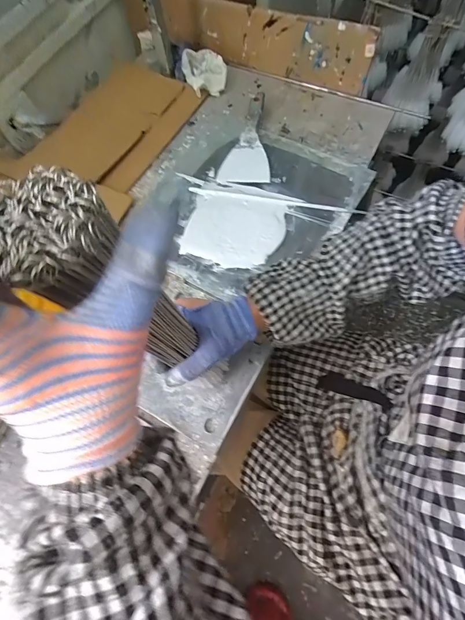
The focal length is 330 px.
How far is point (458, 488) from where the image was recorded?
0.683ft

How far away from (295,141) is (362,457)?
1.813ft

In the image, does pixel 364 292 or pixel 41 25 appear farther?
pixel 41 25

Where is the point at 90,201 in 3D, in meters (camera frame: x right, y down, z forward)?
(-0.063, -0.048, 0.146)

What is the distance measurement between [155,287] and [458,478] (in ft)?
0.737

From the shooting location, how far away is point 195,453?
0.444m

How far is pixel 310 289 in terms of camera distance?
37.0 cm

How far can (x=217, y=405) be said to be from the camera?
0.460m

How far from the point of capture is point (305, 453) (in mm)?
502

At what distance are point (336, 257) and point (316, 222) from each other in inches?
8.16

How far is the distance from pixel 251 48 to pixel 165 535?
33.20 inches

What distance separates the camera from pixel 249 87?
698mm

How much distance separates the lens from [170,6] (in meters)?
0.703

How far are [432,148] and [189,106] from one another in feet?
2.999

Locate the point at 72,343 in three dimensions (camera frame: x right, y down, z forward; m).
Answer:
(-0.067, 0.014, 0.138)

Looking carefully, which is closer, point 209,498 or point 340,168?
point 340,168

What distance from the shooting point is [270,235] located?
551 millimetres

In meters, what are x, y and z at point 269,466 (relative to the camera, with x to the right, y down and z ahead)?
(0.057, 0.242, 0.510)

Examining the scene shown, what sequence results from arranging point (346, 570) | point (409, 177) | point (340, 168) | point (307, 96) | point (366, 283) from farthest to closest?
point (409, 177), point (307, 96), point (340, 168), point (346, 570), point (366, 283)

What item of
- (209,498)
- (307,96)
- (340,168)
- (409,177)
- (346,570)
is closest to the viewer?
(346,570)

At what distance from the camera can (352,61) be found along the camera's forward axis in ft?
2.033

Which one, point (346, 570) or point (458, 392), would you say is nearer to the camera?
point (458, 392)

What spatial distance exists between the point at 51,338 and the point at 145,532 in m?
0.109
